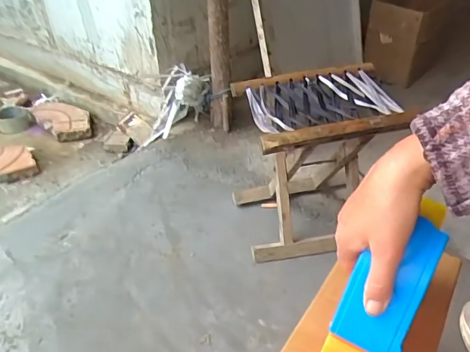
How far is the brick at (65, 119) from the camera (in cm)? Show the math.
Opposite edges: (34, 118), (91, 118)
Actual size ~ 16.2 cm
Apparent size = 91 - 34 = 57 px
Focal length ~ 430 px
Distance = focal length * actual size / apparent size = 430 * 16.2 / 57 = 122.2 cm
